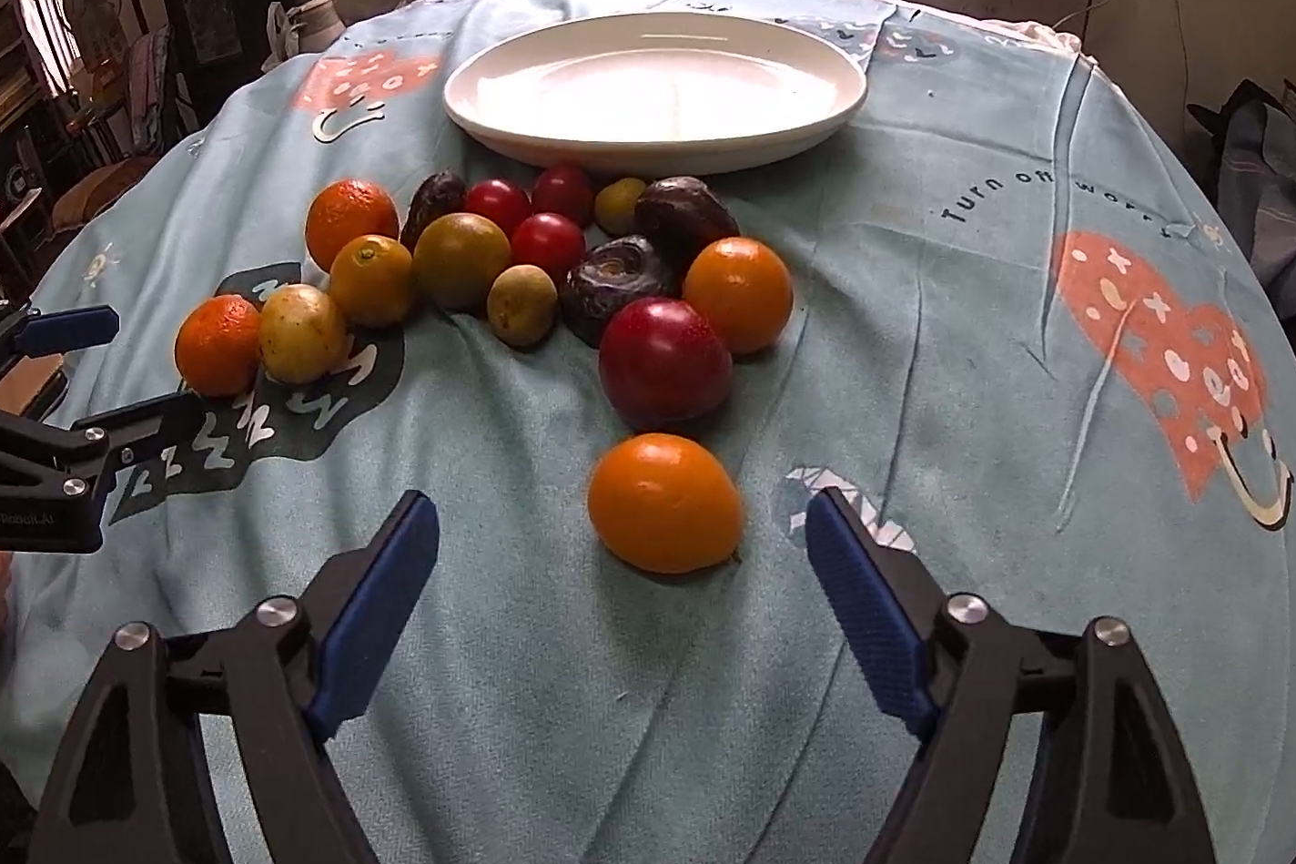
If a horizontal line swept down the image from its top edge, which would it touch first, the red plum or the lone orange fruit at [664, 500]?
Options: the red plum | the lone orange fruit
the red plum
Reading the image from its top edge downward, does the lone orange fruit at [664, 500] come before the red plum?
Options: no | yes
no
